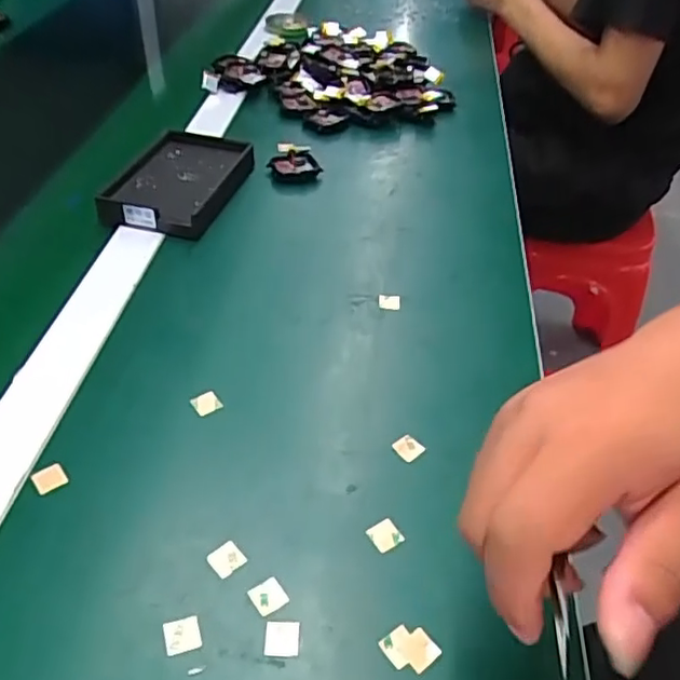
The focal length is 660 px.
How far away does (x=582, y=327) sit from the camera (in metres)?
1.587

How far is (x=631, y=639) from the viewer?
0.194 m

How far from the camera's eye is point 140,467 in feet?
1.233

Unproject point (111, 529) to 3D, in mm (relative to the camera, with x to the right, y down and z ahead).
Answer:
(-119, 99, 346)

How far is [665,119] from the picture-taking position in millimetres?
958

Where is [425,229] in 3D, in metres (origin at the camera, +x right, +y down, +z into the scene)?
(0.074, -0.096, 0.573)

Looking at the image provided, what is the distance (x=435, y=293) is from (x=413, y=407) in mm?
128

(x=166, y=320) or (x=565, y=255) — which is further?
(x=565, y=255)

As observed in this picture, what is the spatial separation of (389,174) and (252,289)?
22.4cm

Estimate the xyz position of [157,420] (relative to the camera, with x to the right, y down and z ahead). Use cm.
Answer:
(-11.1, 4.9, 40.1)

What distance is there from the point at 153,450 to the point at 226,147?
343mm

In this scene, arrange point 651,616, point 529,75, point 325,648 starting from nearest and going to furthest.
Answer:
point 651,616
point 325,648
point 529,75

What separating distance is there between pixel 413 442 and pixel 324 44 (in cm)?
58.1

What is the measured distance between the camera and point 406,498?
1.220 feet

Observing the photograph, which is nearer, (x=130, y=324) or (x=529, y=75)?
(x=130, y=324)

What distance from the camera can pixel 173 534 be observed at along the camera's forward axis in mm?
348

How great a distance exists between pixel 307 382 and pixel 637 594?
0.262 m

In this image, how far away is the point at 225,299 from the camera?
48.3cm

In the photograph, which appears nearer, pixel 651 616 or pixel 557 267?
pixel 651 616

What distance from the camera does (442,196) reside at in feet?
2.036

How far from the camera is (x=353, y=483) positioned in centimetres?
37.9

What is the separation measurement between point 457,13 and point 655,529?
1.002m

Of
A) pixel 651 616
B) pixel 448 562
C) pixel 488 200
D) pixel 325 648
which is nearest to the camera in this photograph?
pixel 651 616
